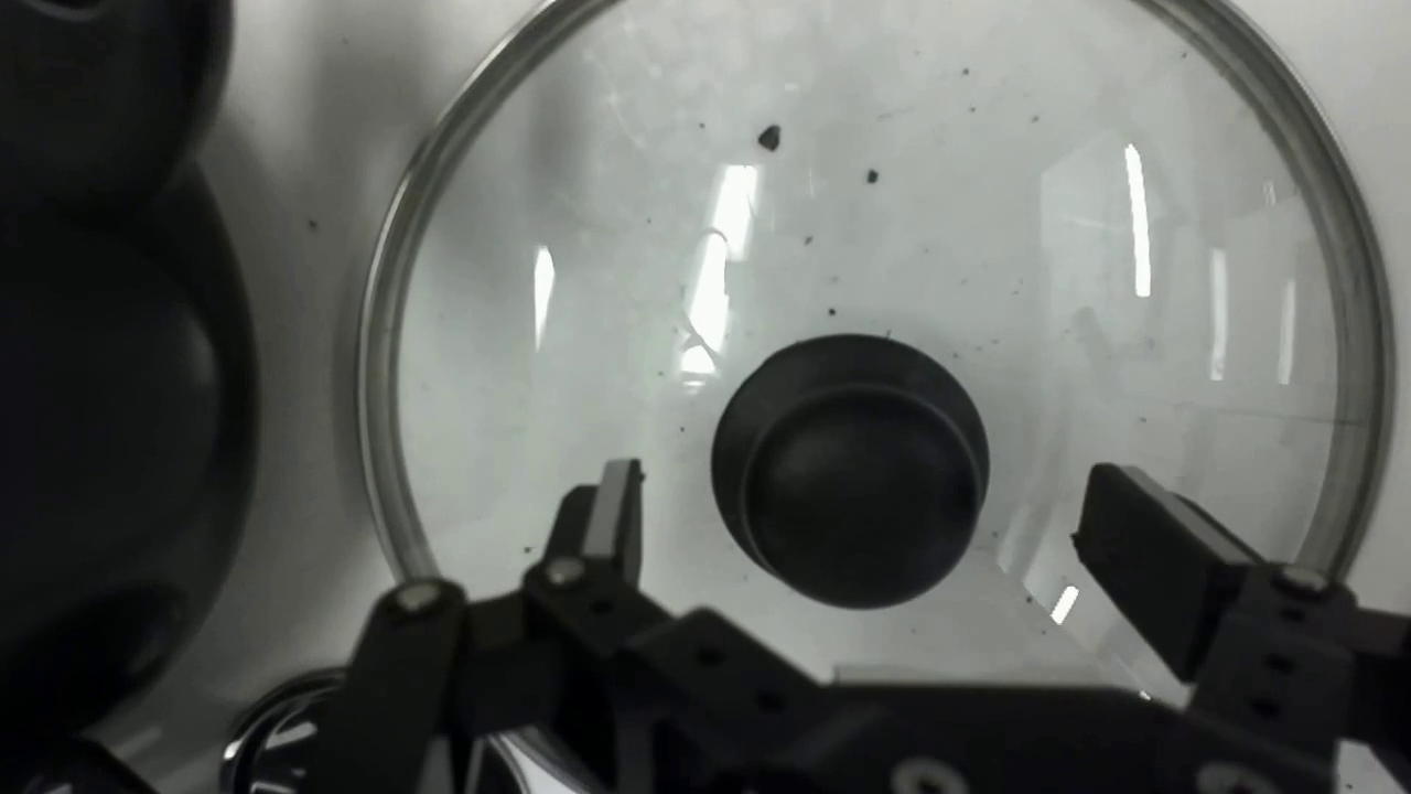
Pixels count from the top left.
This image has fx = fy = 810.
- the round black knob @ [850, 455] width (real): 66 mm
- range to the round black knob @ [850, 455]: 176 mm
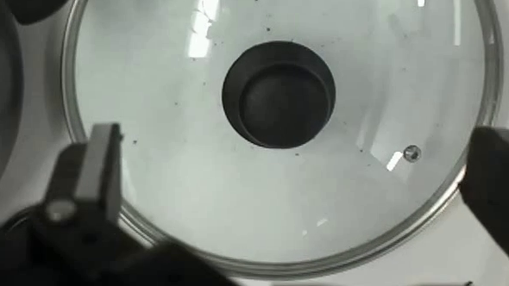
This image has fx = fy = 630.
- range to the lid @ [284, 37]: 367 mm
